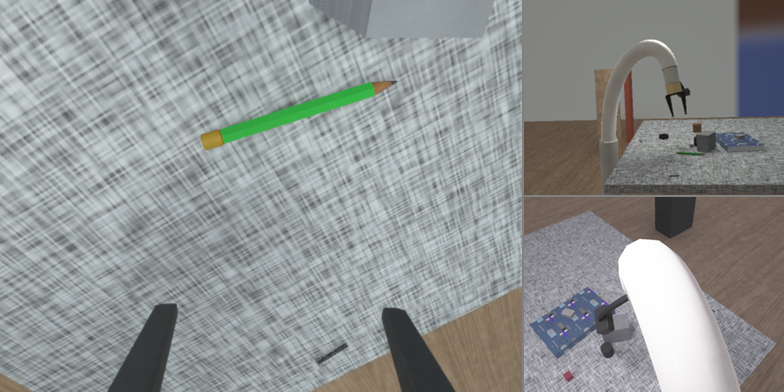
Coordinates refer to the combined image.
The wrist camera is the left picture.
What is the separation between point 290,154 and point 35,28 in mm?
157

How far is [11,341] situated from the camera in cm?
31.8

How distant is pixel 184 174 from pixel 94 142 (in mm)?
56

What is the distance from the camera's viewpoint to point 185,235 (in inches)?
11.77

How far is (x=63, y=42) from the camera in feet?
0.71

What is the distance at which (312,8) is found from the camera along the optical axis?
0.769 ft

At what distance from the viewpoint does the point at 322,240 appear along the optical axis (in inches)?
13.00

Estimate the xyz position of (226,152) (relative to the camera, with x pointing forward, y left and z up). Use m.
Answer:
(0.271, 0.022, 0.027)

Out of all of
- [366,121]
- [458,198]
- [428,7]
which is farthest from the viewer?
[458,198]

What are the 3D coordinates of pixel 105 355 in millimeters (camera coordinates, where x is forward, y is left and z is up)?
(348, 125, -128)

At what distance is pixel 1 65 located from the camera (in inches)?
8.52

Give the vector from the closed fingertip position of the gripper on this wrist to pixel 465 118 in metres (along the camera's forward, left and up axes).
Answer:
(0.178, -0.136, 0.085)

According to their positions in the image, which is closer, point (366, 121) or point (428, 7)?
point (428, 7)

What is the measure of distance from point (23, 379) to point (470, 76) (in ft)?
1.30

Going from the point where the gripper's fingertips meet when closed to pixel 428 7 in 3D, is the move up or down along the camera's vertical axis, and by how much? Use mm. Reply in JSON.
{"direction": "up", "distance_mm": 106}

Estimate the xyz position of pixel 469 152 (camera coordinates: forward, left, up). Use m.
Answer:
(0.314, -0.151, 0.032)

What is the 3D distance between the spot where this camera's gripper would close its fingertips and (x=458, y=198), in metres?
0.27

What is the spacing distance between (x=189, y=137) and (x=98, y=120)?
51 mm

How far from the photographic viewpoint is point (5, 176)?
9.77 inches

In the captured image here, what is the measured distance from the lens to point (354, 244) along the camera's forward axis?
0.34 m

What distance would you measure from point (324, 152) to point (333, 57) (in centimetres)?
6.3

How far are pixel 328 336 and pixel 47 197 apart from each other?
0.27 m

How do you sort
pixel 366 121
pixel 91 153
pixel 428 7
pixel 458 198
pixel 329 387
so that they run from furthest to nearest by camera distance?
1. pixel 329 387
2. pixel 458 198
3. pixel 366 121
4. pixel 91 153
5. pixel 428 7

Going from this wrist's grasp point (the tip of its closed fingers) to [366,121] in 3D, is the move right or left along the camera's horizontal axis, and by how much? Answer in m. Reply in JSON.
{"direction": "right", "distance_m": 0.063}

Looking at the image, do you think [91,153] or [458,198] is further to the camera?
[458,198]

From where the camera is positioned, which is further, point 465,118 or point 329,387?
point 329,387

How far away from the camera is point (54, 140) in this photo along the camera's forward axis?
24.3 cm
